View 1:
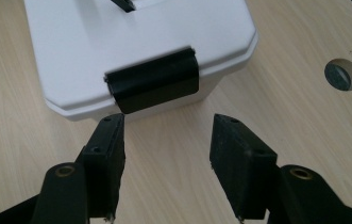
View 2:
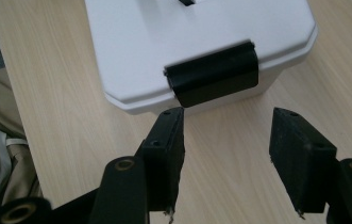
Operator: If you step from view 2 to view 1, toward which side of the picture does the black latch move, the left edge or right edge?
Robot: left edge
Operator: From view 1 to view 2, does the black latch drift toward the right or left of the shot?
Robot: right
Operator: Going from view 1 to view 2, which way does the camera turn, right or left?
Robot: left
